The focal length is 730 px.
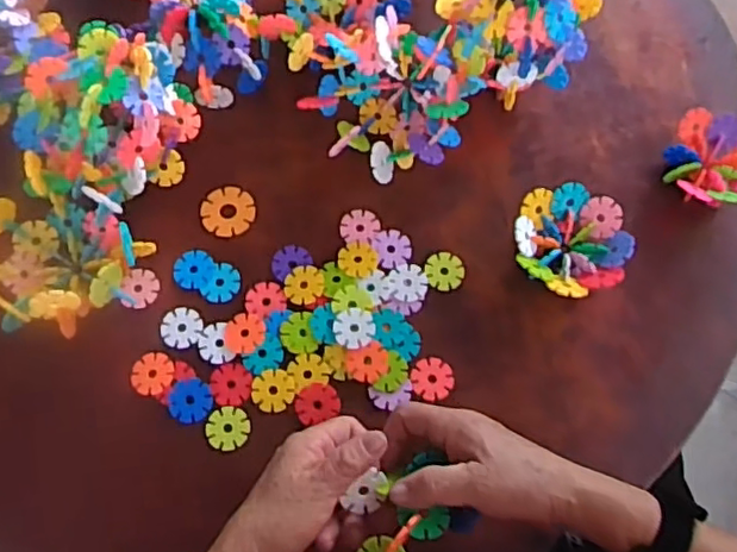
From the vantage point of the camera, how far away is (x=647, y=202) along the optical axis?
0.594m

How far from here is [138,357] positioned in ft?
1.777

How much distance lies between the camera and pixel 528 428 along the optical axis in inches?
20.98

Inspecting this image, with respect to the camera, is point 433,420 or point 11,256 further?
point 11,256

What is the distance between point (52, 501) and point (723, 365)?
1.629 feet

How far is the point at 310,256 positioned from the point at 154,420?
169 mm

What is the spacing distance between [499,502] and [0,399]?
0.360 m

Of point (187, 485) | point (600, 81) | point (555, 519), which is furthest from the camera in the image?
point (600, 81)

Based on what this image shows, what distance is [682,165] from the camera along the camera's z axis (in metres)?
0.584

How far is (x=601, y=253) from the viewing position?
551 mm

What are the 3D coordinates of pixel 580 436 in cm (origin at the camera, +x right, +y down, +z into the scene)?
(15.5, 11.7, 53.0)

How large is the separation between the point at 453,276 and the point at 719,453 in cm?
66.9

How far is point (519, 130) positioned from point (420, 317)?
7.35 inches

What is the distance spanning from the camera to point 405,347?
1.801 ft

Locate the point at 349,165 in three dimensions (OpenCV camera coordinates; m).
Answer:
(-0.016, -0.091, 0.604)

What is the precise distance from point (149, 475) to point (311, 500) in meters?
0.157

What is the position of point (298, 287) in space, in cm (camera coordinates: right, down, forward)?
(-5.4, 0.9, 56.2)

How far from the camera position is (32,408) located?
1.727 feet

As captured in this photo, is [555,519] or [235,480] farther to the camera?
[235,480]

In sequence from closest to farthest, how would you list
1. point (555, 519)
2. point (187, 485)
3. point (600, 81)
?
point (555, 519)
point (187, 485)
point (600, 81)

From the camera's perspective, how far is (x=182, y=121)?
21.49 inches

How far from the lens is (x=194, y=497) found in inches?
20.24
